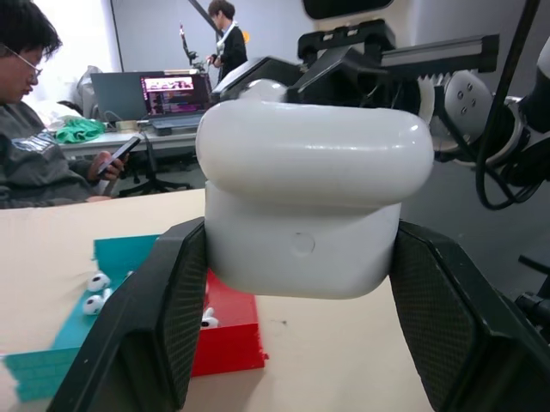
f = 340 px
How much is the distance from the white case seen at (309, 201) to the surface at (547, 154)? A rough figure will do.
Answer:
approximately 0.29 meters
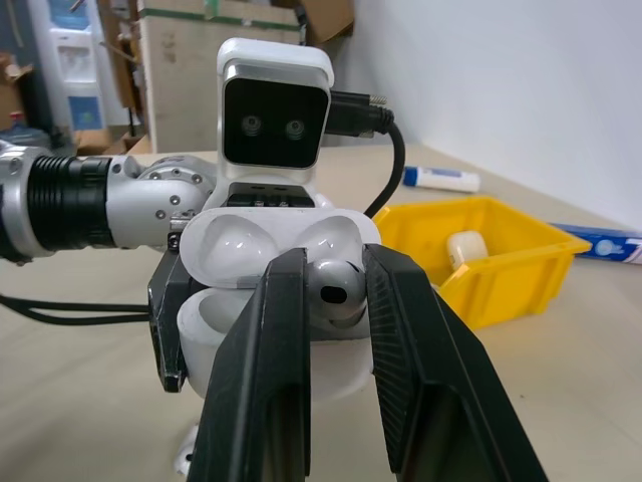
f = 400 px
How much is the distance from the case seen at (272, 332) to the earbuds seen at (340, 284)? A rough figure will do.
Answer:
approximately 0.03 meters
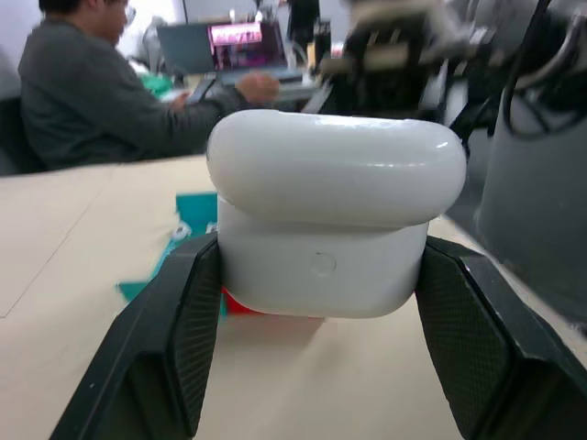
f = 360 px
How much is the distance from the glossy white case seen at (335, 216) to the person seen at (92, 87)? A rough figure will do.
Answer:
approximately 0.94 meters
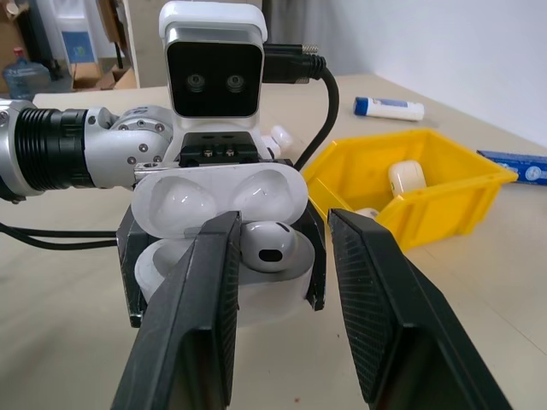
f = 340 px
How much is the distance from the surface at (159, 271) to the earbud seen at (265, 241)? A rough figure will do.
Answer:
approximately 0.03 meters
